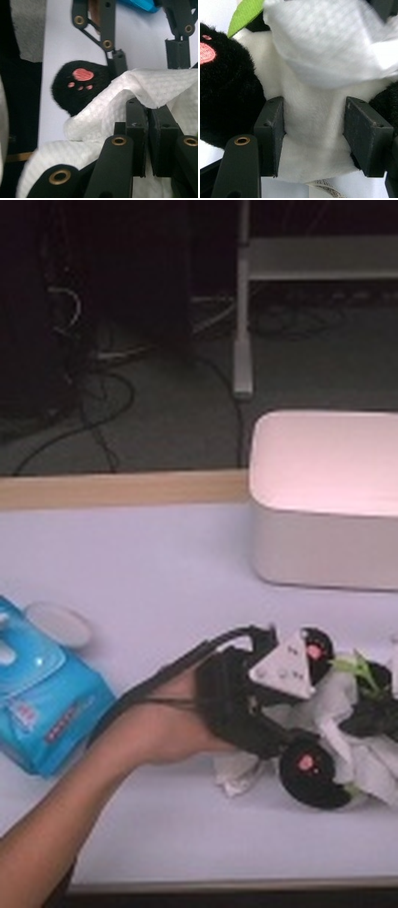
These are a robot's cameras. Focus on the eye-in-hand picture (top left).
I need to know which of the spot at (179, 154) and the spot at (182, 13) is farther from the camera.
[a] the spot at (182, 13)
[b] the spot at (179, 154)
Answer: a
I need to know which of the spot at (155, 128) and the spot at (76, 133) is farther from the camera.
[a] the spot at (155, 128)
[b] the spot at (76, 133)
Answer: b
I need to know which of the spot at (56, 51) and the spot at (120, 132) is farther from the camera.
[a] the spot at (56, 51)
[b] the spot at (120, 132)
Answer: a
